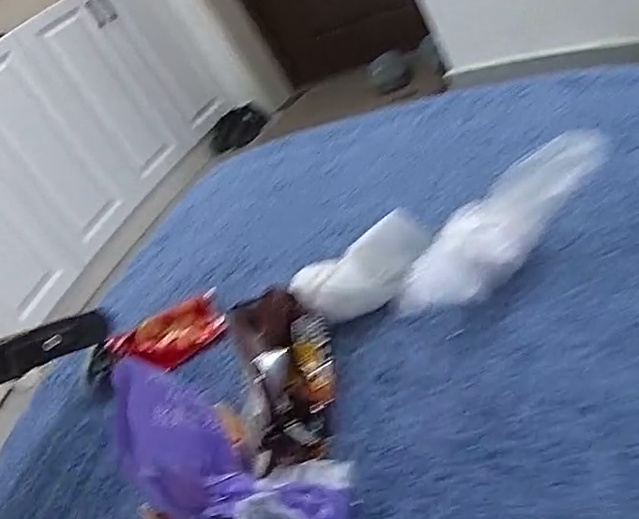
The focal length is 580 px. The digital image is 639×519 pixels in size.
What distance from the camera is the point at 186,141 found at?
7.678ft

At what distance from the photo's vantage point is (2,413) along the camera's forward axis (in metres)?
1.655

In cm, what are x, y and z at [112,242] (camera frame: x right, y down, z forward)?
(-74.6, -8.6, 200.4)

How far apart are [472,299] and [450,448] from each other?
7.0cm

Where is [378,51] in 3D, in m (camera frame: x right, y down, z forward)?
(0.228, -0.899, 2.352)

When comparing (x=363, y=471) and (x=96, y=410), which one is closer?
(x=363, y=471)

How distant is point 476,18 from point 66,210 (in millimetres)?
1422

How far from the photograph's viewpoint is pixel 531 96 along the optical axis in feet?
1.203

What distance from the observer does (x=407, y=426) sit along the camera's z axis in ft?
0.673

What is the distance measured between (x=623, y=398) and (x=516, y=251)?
0.271ft

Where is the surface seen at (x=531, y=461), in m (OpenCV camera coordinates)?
(0.068, 0.063, 0.167)

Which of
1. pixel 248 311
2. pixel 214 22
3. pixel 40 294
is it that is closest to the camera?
pixel 248 311

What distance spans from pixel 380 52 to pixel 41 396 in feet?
7.311

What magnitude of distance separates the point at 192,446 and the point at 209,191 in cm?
38.5

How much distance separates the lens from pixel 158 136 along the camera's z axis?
87.28 inches

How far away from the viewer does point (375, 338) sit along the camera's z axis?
0.829 feet

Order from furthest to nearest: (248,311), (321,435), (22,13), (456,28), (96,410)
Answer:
(22,13), (456,28), (96,410), (248,311), (321,435)

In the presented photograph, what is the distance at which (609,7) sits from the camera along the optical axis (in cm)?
128.1

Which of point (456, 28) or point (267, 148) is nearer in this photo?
point (267, 148)

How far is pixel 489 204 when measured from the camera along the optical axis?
0.779ft

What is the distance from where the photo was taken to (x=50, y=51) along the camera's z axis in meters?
1.834

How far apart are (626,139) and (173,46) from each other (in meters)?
2.337

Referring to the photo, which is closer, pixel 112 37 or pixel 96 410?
pixel 96 410
